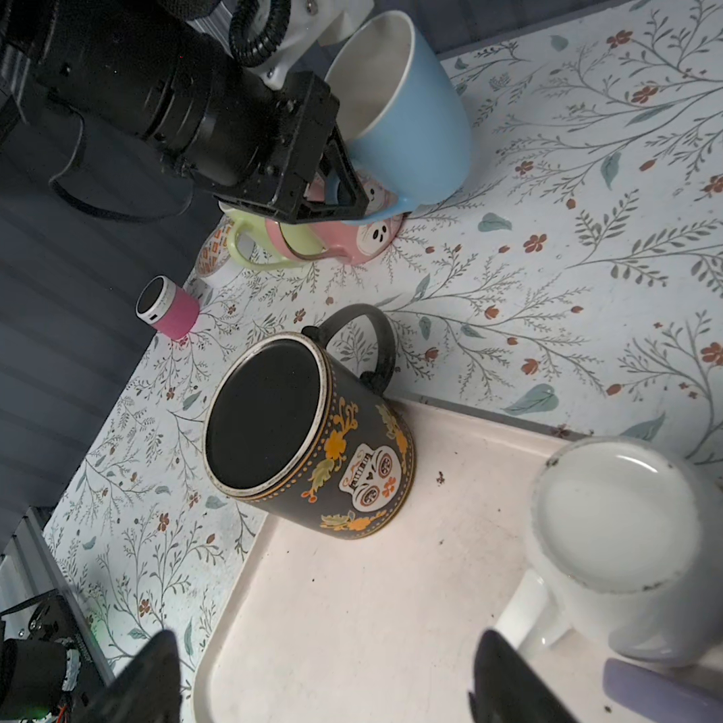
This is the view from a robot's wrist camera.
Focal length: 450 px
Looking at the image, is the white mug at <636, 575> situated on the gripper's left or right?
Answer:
Right.
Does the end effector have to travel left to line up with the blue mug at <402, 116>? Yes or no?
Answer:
No.
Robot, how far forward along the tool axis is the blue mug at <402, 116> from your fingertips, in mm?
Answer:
267 mm.
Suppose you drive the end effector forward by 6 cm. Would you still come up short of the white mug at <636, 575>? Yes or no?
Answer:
No.
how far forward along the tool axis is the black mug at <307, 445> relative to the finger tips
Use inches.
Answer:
6 in.
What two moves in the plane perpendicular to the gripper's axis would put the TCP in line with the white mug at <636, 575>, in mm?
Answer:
Right 101 mm, down 26 mm.
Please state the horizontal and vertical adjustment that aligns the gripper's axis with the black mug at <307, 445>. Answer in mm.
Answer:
Left 8 mm, down 45 mm.
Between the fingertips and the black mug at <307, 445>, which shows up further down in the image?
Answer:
The fingertips.
